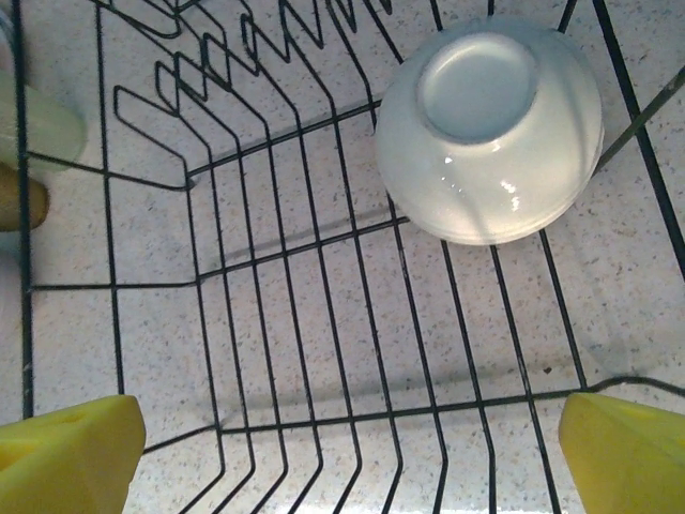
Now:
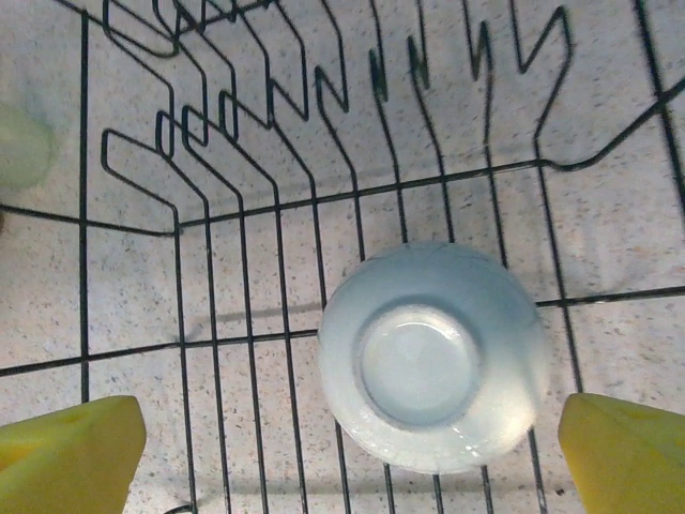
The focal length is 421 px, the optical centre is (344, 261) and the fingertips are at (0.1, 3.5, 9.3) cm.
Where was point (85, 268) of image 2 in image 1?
[109, 222]
